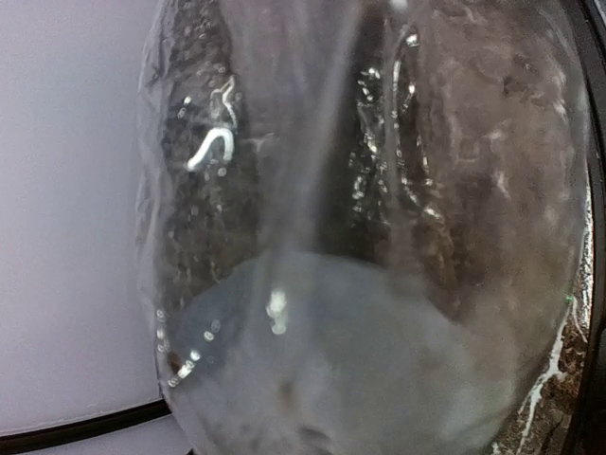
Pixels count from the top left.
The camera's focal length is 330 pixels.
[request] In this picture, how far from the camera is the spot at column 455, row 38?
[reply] 26.2 centimetres
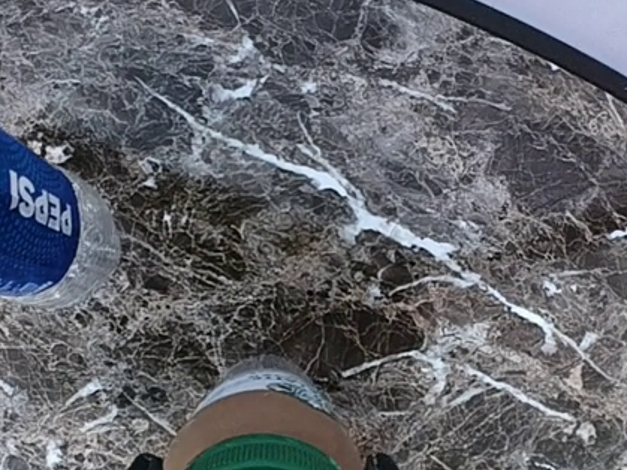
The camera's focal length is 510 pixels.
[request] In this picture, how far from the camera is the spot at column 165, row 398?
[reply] 24.2 centimetres
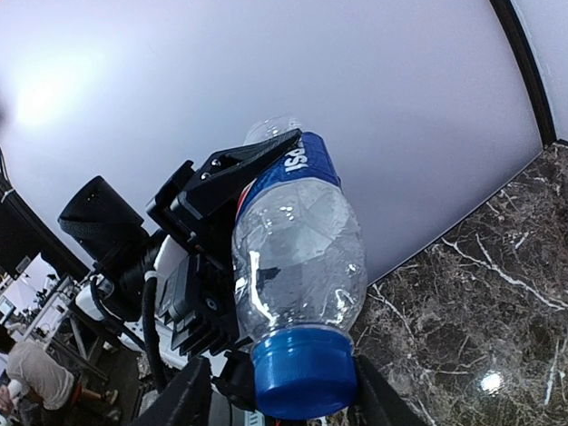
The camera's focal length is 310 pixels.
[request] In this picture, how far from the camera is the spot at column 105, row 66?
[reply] 41.6 centimetres
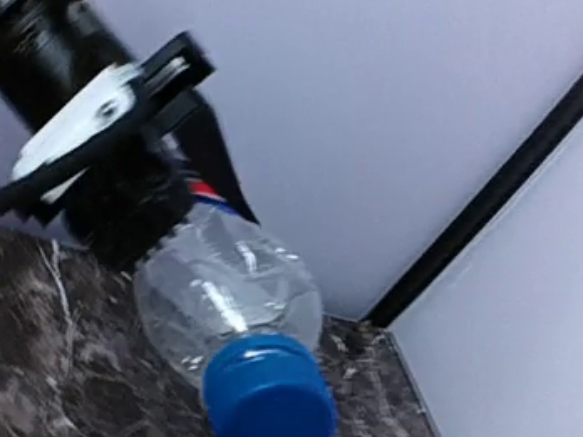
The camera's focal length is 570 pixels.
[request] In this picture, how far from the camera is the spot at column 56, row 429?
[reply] 43.5 centimetres
